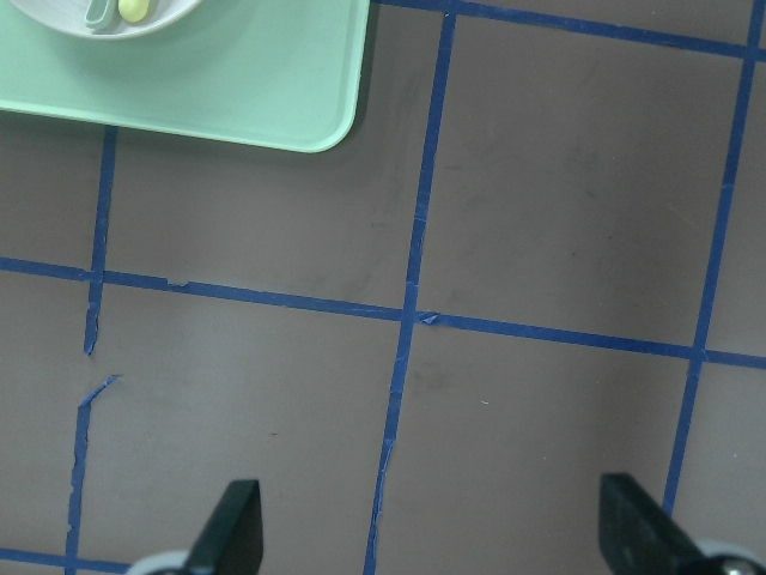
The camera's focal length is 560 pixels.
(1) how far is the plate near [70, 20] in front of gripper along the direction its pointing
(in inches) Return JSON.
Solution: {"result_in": 10.8}
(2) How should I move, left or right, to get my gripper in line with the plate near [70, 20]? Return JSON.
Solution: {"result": "left"}
